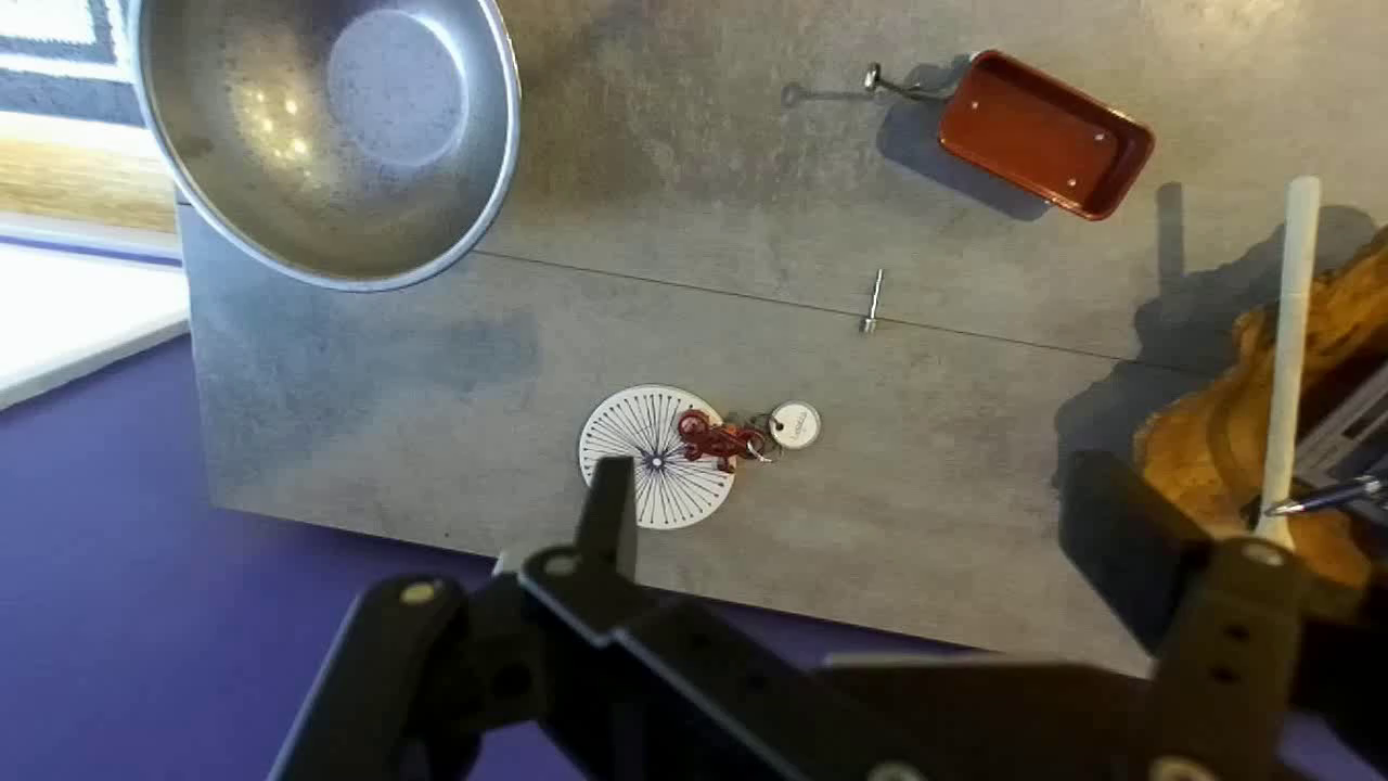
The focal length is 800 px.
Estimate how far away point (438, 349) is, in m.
0.52
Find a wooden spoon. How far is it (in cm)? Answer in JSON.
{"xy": [1290, 346], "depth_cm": 38.3}
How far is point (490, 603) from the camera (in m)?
0.11
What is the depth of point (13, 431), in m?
0.67
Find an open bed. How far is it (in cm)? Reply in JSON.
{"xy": [1048, 136], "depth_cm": 40.8}
